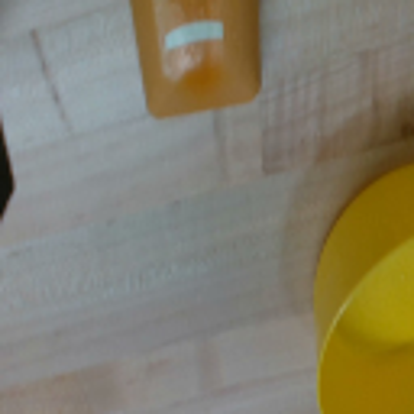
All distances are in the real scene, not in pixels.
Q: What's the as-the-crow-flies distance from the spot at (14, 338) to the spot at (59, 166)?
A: 0.090 m
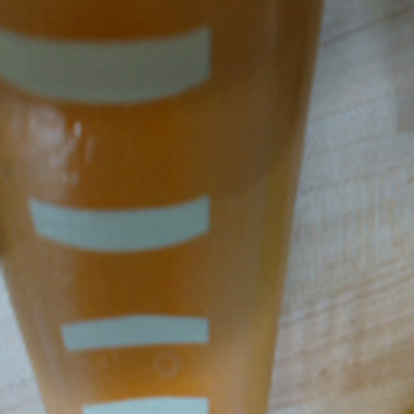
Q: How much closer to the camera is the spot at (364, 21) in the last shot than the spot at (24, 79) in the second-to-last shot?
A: 0.088 m
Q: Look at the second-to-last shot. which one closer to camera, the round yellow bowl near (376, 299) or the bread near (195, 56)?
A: the bread
